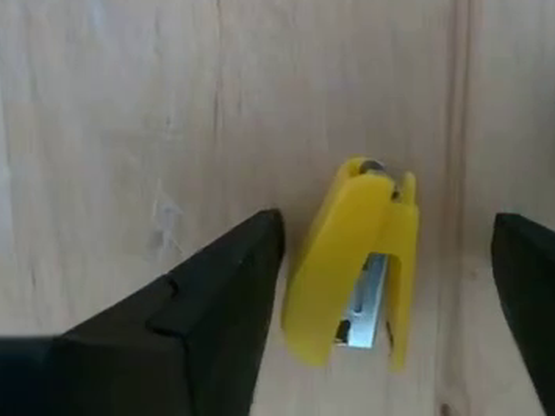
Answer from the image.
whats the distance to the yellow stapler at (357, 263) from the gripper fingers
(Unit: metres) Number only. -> 0.019
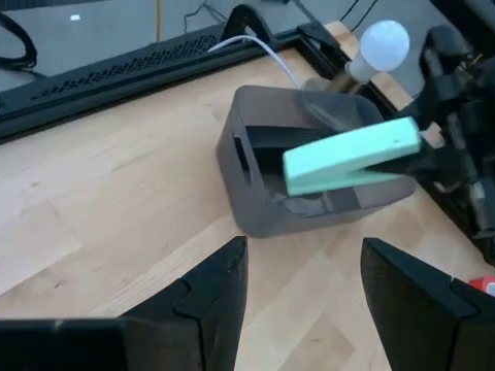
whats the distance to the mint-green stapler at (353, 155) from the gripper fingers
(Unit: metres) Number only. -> 0.187
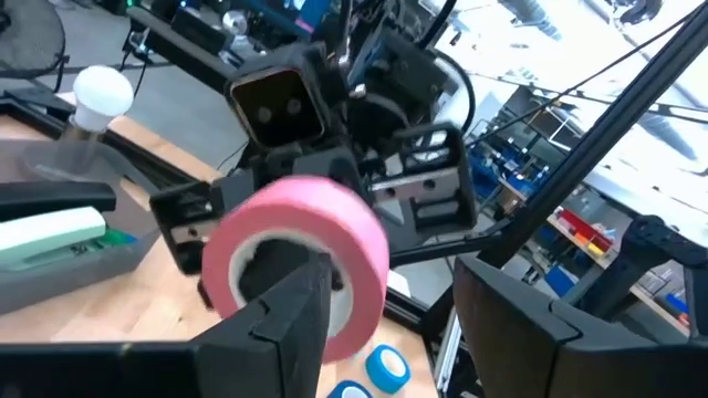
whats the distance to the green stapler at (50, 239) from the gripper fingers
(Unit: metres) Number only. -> 0.341
